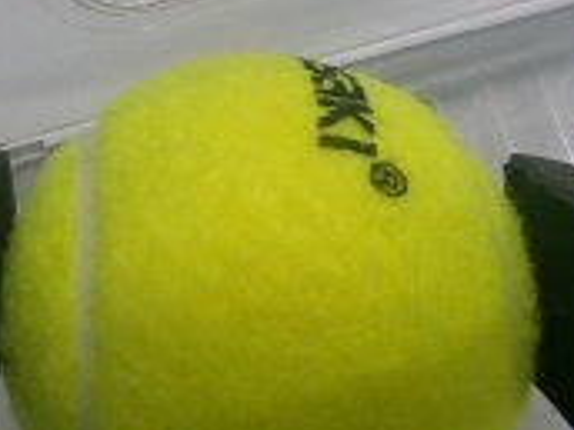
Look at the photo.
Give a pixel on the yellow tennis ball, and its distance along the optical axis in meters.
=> (x=271, y=325), 0.075 metres
